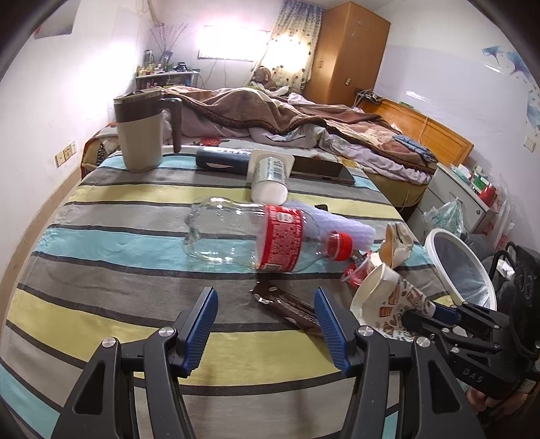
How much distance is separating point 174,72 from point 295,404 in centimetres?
271.1

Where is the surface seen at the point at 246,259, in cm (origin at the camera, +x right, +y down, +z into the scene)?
(-1.8, 1.9, 17.2)

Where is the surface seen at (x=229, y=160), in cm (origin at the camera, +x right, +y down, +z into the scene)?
(-6.1, -12.2, 31.2)

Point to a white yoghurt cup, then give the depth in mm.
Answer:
(270, 175), 244 mm

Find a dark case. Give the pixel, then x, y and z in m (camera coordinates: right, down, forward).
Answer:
(219,160), at (-0.077, -0.123, 0.311)

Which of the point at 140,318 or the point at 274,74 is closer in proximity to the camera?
the point at 140,318

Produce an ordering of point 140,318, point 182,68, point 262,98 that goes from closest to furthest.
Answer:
1. point 140,318
2. point 262,98
3. point 182,68

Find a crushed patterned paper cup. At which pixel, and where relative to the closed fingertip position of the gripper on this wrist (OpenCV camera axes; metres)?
(381,297), offset (0.098, 0.017, 0.023)

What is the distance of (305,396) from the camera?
0.12 metres

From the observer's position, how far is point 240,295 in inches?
6.89

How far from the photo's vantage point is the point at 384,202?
1.173 feet

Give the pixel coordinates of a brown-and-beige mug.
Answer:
[142,131]

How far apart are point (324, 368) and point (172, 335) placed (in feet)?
0.41

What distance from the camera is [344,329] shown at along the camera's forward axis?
0.08 metres

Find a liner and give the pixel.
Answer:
(459, 267)

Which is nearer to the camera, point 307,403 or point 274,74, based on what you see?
point 307,403

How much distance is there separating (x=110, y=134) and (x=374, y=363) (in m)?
0.90

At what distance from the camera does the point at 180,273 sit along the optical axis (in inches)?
6.99

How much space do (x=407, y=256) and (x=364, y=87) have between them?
2.42m

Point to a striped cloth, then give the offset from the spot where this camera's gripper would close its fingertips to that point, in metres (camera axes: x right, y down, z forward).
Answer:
(101, 236), offset (-0.190, -0.036, 0.052)

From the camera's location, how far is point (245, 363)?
133mm

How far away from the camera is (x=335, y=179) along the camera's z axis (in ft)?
1.23

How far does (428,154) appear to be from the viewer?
0.90m
